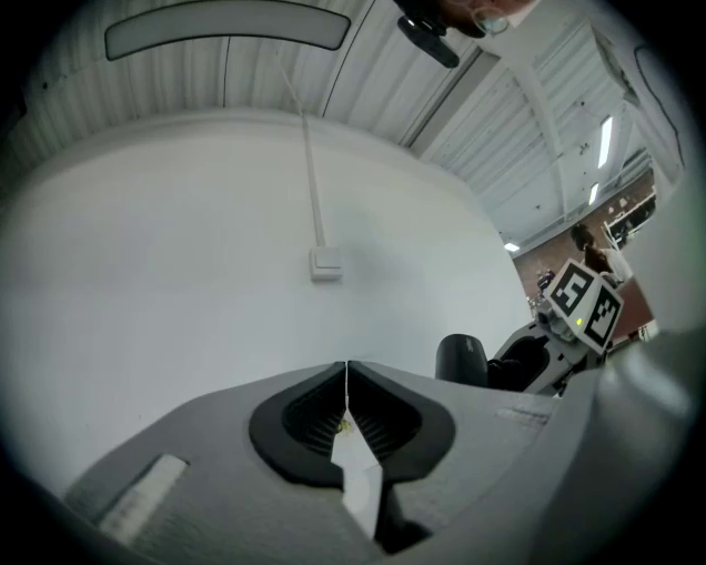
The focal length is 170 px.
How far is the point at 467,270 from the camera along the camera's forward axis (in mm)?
836

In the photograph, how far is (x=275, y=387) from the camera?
63mm

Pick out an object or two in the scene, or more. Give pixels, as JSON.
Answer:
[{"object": "hair dryer", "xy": [463, 359]}]

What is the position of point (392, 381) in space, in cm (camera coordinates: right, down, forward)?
(1.9, 4.7, 7.1)

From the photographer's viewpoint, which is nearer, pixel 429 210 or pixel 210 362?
pixel 210 362

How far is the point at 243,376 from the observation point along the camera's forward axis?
12.13 inches

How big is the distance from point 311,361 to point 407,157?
64.49 inches

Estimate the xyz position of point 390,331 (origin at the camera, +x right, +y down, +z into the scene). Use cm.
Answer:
(11.3, 14.9, 49.4)

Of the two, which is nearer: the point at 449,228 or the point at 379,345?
the point at 379,345

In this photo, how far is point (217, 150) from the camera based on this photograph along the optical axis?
50.8 centimetres

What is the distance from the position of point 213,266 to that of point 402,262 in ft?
2.039

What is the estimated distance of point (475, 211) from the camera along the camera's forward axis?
4.615 ft

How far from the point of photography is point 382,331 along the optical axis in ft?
1.591

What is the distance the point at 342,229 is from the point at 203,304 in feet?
1.579

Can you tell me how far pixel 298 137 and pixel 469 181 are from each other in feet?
7.388

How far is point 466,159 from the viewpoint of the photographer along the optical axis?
1.491m

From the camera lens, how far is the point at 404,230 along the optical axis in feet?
2.372

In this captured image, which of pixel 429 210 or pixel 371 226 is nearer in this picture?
pixel 371 226
